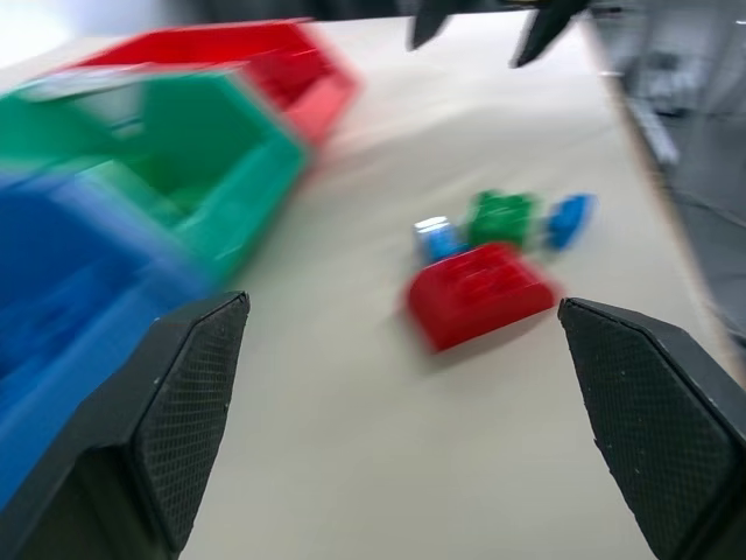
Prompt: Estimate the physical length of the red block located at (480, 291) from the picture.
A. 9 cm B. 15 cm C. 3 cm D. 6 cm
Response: D

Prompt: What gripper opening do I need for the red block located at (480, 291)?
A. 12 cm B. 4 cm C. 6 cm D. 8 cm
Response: B

